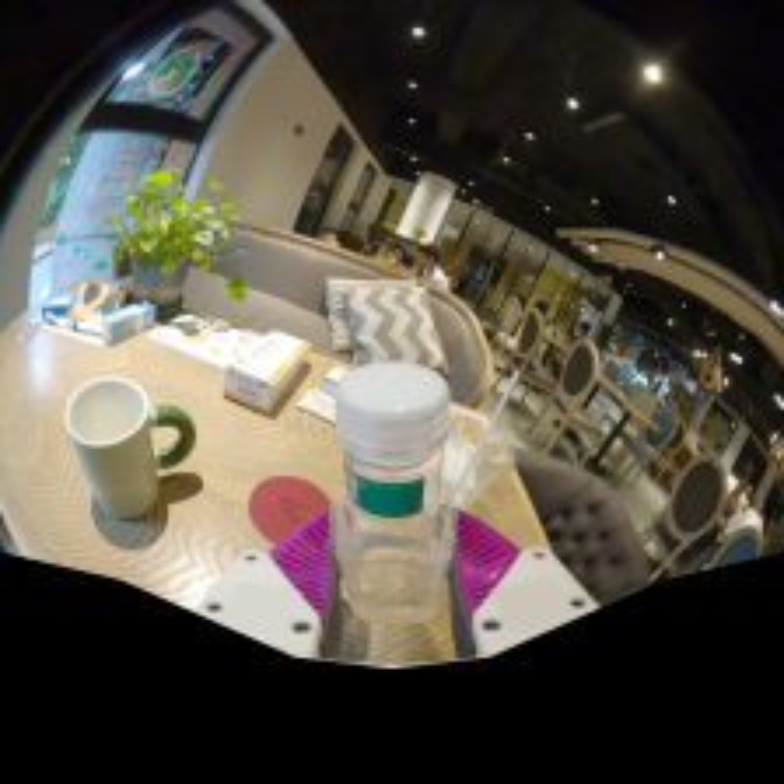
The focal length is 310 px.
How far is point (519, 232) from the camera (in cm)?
518.3
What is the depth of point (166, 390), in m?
0.326
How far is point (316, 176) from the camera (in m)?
3.042
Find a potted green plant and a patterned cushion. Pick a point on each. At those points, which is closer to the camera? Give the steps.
Potted green plant: at (166, 232), depth ≈ 35.9 cm
Patterned cushion: at (386, 323), depth ≈ 120.5 cm
Compare the depths: 35.9 < 120.5
Closer: potted green plant
